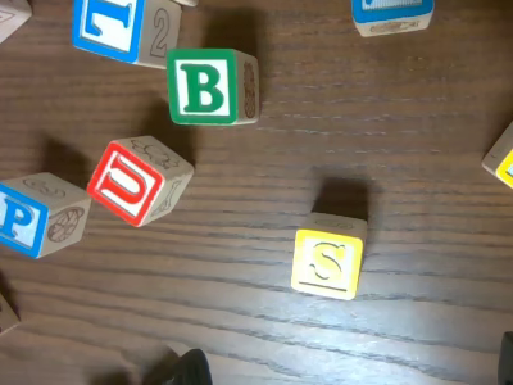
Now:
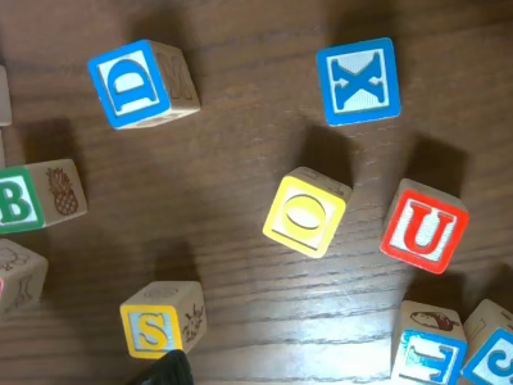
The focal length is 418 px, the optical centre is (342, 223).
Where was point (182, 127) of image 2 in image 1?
[398, 44]
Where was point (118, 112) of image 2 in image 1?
[366, 5]
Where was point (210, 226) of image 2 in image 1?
[397, 161]
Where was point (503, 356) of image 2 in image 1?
out of view
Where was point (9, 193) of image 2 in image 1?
[204, 78]
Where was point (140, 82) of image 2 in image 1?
out of view
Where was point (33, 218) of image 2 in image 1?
[224, 113]
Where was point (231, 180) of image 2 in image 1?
[437, 113]
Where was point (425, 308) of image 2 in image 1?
out of view
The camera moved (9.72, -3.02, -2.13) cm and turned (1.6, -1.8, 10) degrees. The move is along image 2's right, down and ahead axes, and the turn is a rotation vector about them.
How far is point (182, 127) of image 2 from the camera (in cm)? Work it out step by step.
In image 1: (398, 44)
Lens distortion: small
Without the rotation = (398, 44) rotated by (-1.6, 1.8, -10) degrees = (380, 49)
Parallax in x = 380 - 182 = 198 px
Pixels from centre = 380 - 342 = 38 px
Depth = (focal length · move right - pixels from centre · move ahead) / parallax = (418 · 9.72 - 38 · (-2.13)) / 198 = (4062.96 - (-80.94)) / 198 = 4143.9 / 198 = 20.9 cm
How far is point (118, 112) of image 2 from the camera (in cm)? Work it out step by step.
In image 1: (366, 5)
Lens distortion: small
Without the rotation = (366, 5) rotated by (-1.6, 1.8, -10) degrees = (342, 17)
Parallax in x = 342 - 118 = 224 px
Pixels from centre = 342 - 342 = 0 px
Depth = (focal length · move right - pixels from centre · move ahead) / parallax = (418 · 9.72 - 0 · (-2.13)) / 224 = (4062.96 - 0) / 224 = 4062.96 / 224 = 18.1 cm
